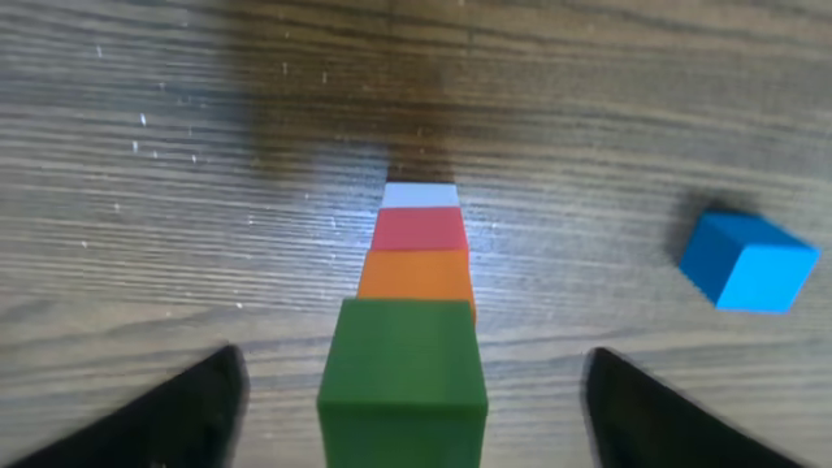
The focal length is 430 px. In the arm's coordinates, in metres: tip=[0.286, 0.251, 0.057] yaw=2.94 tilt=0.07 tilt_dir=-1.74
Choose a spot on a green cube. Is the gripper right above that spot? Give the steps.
Green cube: pixel (403, 401)
Spot straight below the gripper: (418, 236)
Gap right in the image ≈ -0.001 m
Gap up in the image ≈ 0.020 m, after correcting for the viewing angle (in raw pixels, the point is below the landing spot)
Image right, in the arm's axes = (cos(yaw), sin(yaw)) = (cos(2.94), sin(2.94)) = (-0.980, 0.200)
Image up, in the arm's axes = (-sin(yaw), cos(yaw)) = (-0.200, -0.980)
Move = gap right · image right + gap up · image up = -0.001 · (-0.980, 0.200) + 0.020 · (-0.200, -0.980) = (-0.003, -0.020) m
Goal = tip + move = (0.286, 0.251) + (-0.003, -0.020) = (0.283, 0.231) m
Distance to move = √((-0.003)² + (-0.020)²) = 0.02022 m
Lined up (within 0.02 m)? 0.02022 ≥ 0.02, so no
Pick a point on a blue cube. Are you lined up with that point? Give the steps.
Blue cube: pixel (746, 261)
Spot straight below the gripper: (418, 236)
Gap right in the image ≈ 0.110 m
Gap up in the image ≈ 0.004 m
Image right, in the arm's axes = (cos(yaw), sin(yaw)) = (cos(2.94), sin(2.94)) = (-0.980, 0.200)
Image up, in the arm's axes = (-sin(yaw), cos(yaw)) = (-0.200, -0.980)
Move = gap right · image right + gap up · image up = 0.110 · (-0.980, 0.200) + 0.004 · (-0.200, -0.980) = (-0.109, 0.018) m
Goal = tip + move = (0.286, 0.251) + (-0.109, 0.018) = (0.177, 0.269) m
Distance to move = √((-0.109)² + 0.018²) = 0.110 m
Lined up (within 0.02 m)? 0.110 ≥ 0.02, so no
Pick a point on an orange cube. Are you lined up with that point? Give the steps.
Orange cube: pixel (406, 274)
Spot straight below the gripper: (418, 236)
Gap right in the image ≈ -0.003 m
Gap up in the image ≈ 0.020 m, after correcting for the viewing angle (in raw pixels, the point is below the landing spot)
Image right, in the arm's axes = (cos(yaw), sin(yaw)) = (cos(2.94), sin(2.94)) = (-0.980, 0.200)
Image up, in the arm's axes = (-sin(yaw), cos(yaw)) = (-0.200, -0.980)
Move = gap right · image right + gap up · image up = -0.003 · (-0.980, 0.200) + 0.020 · (-0.200, -0.980) = (-0.001, -0.020) m
Goal = tip + move = (0.286, 0.251) + (-0.001, -0.020) = (0.285, 0.231) m
Distance to move = √((-0.001)² + (-0.020)²) = 0.02002 m
Lined up (within 0.02 m)? 0.02002 ≥ 0.02, so no
